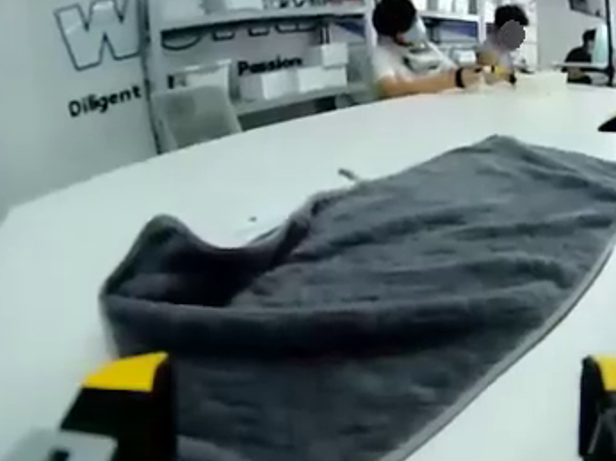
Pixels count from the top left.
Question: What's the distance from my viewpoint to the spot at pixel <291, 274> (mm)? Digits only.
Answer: 324

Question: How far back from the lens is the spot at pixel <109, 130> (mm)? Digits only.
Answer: 2209

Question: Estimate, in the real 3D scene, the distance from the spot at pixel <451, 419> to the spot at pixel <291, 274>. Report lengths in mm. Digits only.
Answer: 184

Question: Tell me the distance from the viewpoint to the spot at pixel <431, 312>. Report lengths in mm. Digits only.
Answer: 244

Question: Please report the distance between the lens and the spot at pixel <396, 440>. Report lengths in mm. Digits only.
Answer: 170

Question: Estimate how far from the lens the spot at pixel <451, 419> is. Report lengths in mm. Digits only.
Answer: 179

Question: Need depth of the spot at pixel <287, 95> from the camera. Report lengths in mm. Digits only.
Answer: 2261

